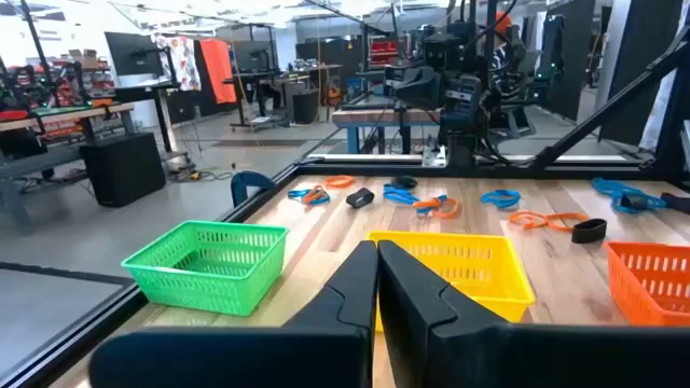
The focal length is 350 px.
Operator: In the end effector's frame, what is the left/right and up/down move toward the green basket seen at <180, 279>, in centimetres?
Robot: left: 18.4; down: 14.8
Operator: With 14 cm more along my pointing direction, would I still be short of the green basket seen at <180, 279>? Return a boolean.
Robot: True
Operator: Is the yellow basket seen at <472, 259> leftwards compared to the claw? Return a boolean.
Robot: False
Operator: After a 30 cm push forward along its pointing axis, is the end effector still shy of the orange basket seen at <648, 265>? Return a boolean.
Robot: False
Operator: In gripper-forward terms, how far away is the yellow basket seen at <472, 259> from the tips, in centimetres?
Robot: 23.6
Operator: Is the orange basket seen at <648, 265> higher or lower than the gripper's aim point in the wrist camera, and by what distance, in centimetres?
Robot: down: 11.5
Operator: Should the arm shift up or down, in the image from its camera, to be aimed at the yellow basket seen at <472, 259>?
Robot: down
